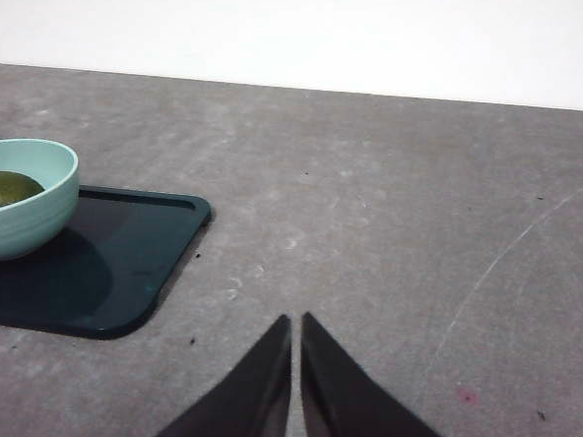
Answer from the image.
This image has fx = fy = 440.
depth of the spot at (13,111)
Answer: From the lens, the spot at (13,111) is about 587 millimeters away.
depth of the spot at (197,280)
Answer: From the lens, the spot at (197,280) is about 316 millimeters away.
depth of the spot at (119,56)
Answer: From the lens, the spot at (119,56) is about 729 millimeters away.
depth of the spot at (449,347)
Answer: From the lens, the spot at (449,347) is about 268 millimeters away.
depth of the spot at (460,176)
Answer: From the lens, the spot at (460,176) is about 459 millimeters away.
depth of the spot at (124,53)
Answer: From the lens, the spot at (124,53) is about 724 millimeters away.
